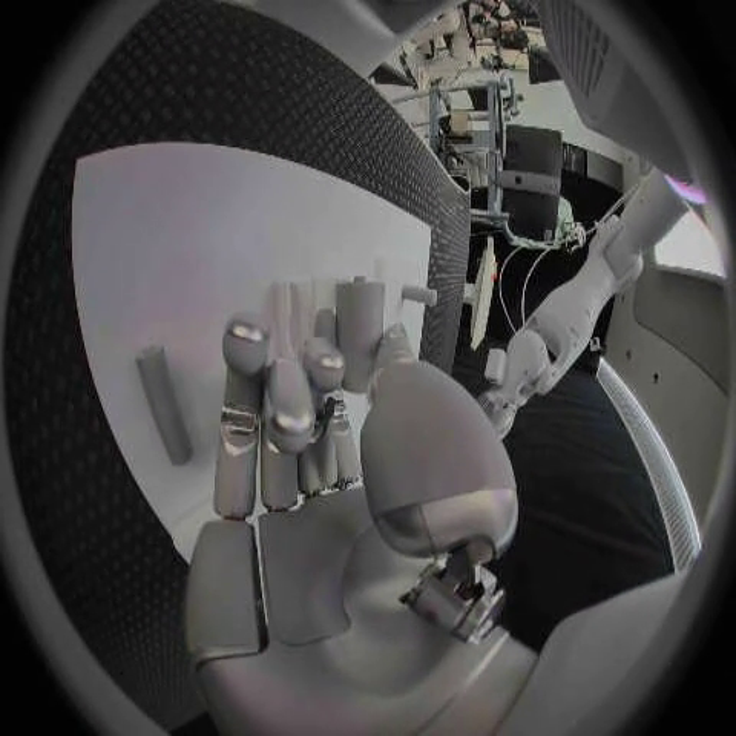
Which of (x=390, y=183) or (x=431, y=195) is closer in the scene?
(x=390, y=183)

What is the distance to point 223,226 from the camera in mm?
87

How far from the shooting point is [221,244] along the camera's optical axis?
89mm

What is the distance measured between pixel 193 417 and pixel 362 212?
184 mm

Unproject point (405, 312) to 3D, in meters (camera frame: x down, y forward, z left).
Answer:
(-0.061, 0.274, -0.058)

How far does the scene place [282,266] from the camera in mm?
124

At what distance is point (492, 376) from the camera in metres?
0.337

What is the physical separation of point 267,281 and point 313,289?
33mm

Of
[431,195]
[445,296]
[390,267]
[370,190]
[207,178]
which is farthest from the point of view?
[445,296]

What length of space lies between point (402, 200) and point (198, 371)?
0.254m

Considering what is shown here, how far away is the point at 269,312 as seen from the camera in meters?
0.124

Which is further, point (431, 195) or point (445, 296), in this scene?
point (445, 296)

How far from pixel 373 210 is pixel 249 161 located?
12.4 cm

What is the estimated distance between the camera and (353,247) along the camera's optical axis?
6.71 inches

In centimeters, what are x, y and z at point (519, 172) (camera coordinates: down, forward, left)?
(-80.9, 69.9, -80.7)

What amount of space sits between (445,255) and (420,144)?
200 mm

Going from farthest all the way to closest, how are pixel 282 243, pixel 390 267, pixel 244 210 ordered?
pixel 390 267, pixel 282 243, pixel 244 210

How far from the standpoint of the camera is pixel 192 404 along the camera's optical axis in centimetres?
9.4

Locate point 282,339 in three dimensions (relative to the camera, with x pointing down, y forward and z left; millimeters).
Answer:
(-15, 136, 55)

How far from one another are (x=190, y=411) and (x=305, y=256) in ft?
0.362

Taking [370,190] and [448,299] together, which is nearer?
[370,190]

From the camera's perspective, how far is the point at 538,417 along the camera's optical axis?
48.11 inches

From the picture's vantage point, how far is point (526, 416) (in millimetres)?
1255
